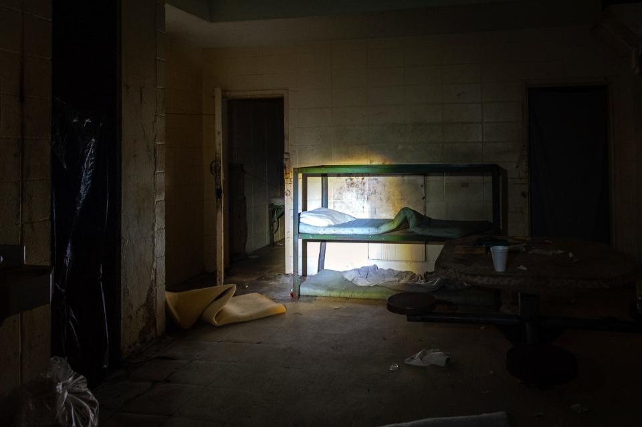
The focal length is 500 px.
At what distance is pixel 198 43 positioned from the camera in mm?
5695

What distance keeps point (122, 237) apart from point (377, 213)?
3.05 m

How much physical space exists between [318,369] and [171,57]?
3949 millimetres

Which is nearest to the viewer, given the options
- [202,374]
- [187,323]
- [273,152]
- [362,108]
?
[202,374]

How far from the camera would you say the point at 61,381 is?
145 centimetres

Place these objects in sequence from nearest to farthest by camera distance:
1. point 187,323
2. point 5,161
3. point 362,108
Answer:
point 5,161 → point 187,323 → point 362,108

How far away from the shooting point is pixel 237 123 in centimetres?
672

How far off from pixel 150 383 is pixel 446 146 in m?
3.82

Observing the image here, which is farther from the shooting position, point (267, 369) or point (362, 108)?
point (362, 108)

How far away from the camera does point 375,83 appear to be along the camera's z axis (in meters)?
5.52

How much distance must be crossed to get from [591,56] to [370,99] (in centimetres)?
229

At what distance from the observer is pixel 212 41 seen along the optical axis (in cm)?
561

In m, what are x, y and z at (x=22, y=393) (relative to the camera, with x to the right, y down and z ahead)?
(-0.81, 0.49, 1.35)

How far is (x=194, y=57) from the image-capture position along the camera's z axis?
19.2ft

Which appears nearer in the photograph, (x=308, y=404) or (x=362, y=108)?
(x=308, y=404)

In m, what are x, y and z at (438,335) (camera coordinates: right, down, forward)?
(0.87, 0.90, 3.66)

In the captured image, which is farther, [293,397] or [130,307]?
[130,307]

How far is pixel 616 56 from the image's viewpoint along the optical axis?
5.00 m

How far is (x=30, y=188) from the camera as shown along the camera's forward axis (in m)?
2.45

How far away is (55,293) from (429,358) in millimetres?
2202

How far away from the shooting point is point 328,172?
4.98m

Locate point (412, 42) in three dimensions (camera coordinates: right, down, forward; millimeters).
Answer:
(996, -1868, 5406)

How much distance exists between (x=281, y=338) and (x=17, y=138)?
7.05ft
